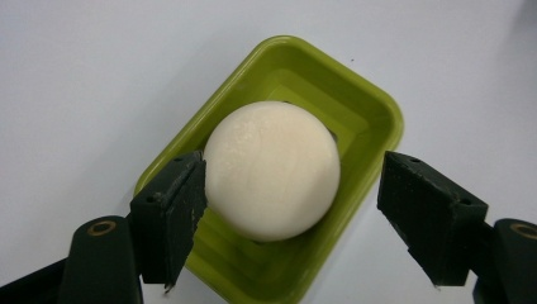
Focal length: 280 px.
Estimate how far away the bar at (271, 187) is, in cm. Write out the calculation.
Physical size ≈ 6.3 cm
Edges: (271, 101), (271, 241)
Apparent size = 241 - 101 = 140 px
Depth = focal length × physical size / apparent size = 280 × 6.3 / 140 = 12.6 cm
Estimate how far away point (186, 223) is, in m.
0.078
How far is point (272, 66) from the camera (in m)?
0.171
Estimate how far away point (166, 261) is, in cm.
6.8
